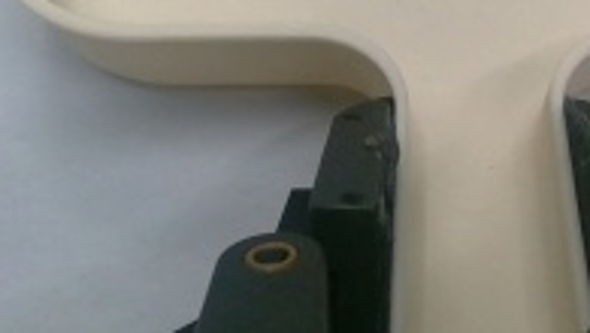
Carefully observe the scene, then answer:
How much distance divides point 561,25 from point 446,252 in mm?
48

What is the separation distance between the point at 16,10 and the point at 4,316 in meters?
0.062

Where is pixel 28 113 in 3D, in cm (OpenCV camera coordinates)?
(-4.8, -1.0, 13.1)

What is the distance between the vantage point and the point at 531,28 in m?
0.110

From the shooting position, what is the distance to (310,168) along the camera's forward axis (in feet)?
0.378

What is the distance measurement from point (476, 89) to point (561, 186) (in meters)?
0.026

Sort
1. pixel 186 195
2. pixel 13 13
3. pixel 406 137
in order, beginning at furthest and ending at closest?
pixel 13 13 → pixel 186 195 → pixel 406 137

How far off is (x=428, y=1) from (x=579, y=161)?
48 mm

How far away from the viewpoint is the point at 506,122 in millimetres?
100

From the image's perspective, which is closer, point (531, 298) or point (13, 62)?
point (531, 298)

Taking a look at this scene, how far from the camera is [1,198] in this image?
124 millimetres

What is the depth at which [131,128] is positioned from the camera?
0.414 ft

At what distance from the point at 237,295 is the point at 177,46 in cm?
4.6

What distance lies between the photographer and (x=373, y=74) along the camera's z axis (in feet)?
0.314

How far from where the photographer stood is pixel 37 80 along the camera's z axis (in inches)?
5.28

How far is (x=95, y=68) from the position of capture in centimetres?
13.4

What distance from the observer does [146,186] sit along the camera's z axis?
0.395 ft

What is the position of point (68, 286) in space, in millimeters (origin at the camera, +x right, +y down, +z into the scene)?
(-36, 19, 114)

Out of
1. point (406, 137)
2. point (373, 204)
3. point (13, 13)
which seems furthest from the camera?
point (13, 13)

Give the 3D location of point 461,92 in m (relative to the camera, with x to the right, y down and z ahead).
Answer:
(0.027, -0.012, 0.105)

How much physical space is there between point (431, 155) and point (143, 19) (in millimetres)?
60

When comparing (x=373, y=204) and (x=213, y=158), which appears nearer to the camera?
(x=373, y=204)

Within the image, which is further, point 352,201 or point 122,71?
point 122,71
